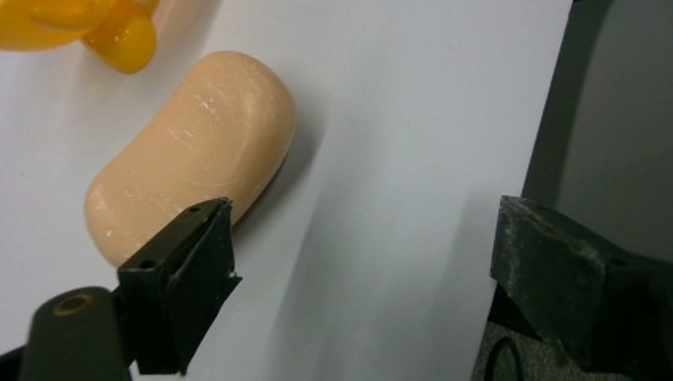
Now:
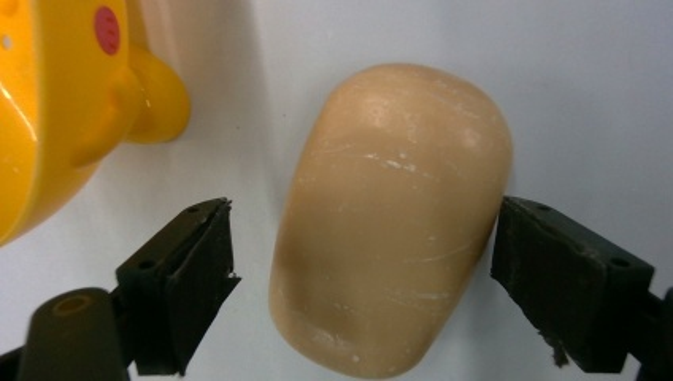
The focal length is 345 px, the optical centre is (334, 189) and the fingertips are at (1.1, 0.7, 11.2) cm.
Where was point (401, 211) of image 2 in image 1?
[198, 140]
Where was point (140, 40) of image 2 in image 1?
[146, 6]
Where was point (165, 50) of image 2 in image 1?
[160, 19]
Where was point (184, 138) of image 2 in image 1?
[138, 76]
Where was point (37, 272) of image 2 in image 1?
out of view
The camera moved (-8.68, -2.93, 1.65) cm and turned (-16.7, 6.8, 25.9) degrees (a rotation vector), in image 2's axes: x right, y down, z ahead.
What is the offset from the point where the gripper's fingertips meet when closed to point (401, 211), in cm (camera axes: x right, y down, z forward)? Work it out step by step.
Same point in image 1: (198, 140)
Lens distortion: small
Corrected for the turn = (198, 140) rotated by (16.7, -6.8, -25.9) degrees = (106, 113)
Disparity in x = 106 - 401 = -295 px
Pixels from centre = 106 - 334 = -228 px
Depth = (focal length * move right - pixels from centre * move ahead) / disparity = (345 * (-8.68) - (-228) * 1.65) / (-295) = (-2994.6 - (-376.2)) / (-295) = -2618.4 / (-295) = 8.9 cm
Right of the camera = (x - centre x) * depth / focal length = (401 - 334) * 8.9 / 345 = 1.7 cm
Down from the camera = (y - centre y) * depth / focal length = (211 - 189) * 8.9 / 345 = 0.6 cm
Offset = (right, down, depth) - fingertips = (1.7, 0.6, 8.9) - (1.1, 0.7, 11.2) = (0.6, -0.1, -2.3) cm
Would closing now pinch that exact spot? yes
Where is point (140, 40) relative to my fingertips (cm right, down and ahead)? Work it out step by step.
Same point in image 1: (146, 6)
Lens distortion: small
Corrected for the turn = (146, 6) rotated by (16.7, -6.8, -25.9) degrees = (-64, -20)
Disparity in x = -64 - 140 = -204 px
Pixels from centre = -64 - 334 = -398 px
Depth = (focal length * move right - pixels from centre * move ahead) / disparity = (345 * (-8.68) - (-398) * 1.65) / (-204) = (-2994.6 - (-656.7)) / (-204) = -2337.9 / (-204) = 11.5 cm
Right of the camera = (x - centre x) * depth / focal length = (140 - 334) * 11.5 / 345 = -6.5 cm
Down from the camera = (y - centre y) * depth / focal length = (40 - 189) * 11.5 / 345 = -5.0 cm
Offset = (right, down, depth) - fingertips = (-6.5, -5.0, 11.5) - (1.1, 0.7, 11.2) = (-7.6, -5.7, 0.3) cm
Would closing now pinch that exact spot? no
